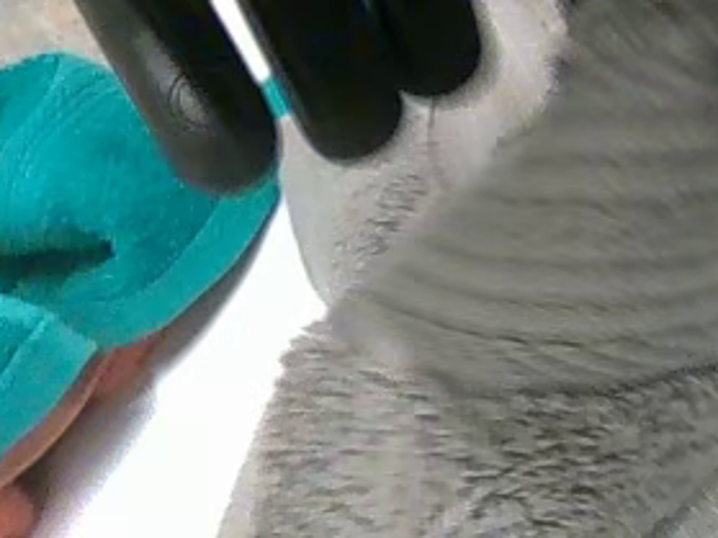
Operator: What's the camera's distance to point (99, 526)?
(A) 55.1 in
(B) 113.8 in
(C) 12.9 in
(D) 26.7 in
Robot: C
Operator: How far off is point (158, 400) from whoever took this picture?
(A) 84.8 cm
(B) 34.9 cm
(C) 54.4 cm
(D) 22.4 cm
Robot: B
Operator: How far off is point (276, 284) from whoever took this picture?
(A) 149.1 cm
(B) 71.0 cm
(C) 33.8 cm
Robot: C
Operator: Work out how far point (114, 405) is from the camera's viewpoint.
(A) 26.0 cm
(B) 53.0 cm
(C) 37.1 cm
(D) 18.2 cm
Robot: C
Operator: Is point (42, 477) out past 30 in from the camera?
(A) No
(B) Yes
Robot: A
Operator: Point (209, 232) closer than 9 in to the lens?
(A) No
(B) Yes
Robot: A
